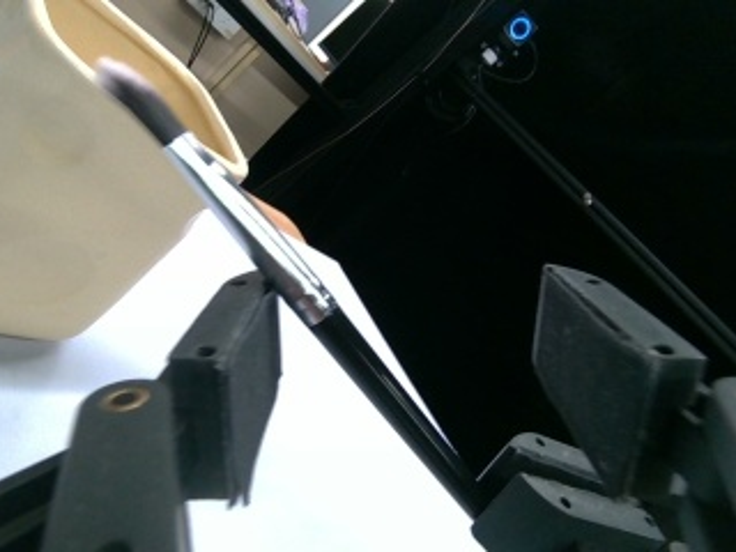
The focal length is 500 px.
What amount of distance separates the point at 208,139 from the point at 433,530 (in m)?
0.306

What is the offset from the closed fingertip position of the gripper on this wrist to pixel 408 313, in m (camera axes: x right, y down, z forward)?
(0.106, 0.101, 1.317)

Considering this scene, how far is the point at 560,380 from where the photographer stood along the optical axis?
95 mm

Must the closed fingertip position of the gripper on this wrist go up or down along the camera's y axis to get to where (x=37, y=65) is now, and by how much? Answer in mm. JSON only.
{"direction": "up", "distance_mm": 62}

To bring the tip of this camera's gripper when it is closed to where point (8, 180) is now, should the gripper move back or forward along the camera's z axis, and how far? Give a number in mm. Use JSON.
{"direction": "forward", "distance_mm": 25}

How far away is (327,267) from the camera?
0.594 m

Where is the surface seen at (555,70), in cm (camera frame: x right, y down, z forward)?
(51.1, -56.2, 136.4)

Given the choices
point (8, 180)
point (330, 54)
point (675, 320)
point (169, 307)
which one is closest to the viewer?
point (8, 180)

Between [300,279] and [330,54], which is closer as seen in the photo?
[300,279]

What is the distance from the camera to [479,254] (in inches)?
53.49

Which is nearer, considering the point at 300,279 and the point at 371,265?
the point at 300,279

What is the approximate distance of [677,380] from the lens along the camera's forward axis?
2.75 inches

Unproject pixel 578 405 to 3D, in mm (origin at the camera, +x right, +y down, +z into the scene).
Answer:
(37, 23, 88)

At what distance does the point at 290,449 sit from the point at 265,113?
5.061ft

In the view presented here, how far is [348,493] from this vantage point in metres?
0.305

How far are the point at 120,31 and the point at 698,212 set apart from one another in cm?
123.8

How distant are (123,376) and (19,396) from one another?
48mm

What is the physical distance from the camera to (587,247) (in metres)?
1.201

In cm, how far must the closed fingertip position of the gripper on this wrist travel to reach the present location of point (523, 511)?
5.5

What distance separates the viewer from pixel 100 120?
0.139m

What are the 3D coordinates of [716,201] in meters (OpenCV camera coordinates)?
(0.763, -0.164, 1.097)

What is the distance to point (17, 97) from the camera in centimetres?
12.9

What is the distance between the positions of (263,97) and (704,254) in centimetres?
130.3

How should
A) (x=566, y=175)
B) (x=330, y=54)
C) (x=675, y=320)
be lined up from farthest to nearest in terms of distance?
(x=330, y=54), (x=566, y=175), (x=675, y=320)

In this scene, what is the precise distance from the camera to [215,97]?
1.528 metres

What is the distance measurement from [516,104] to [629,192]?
0.406m

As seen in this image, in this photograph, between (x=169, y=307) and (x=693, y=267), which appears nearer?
(x=169, y=307)
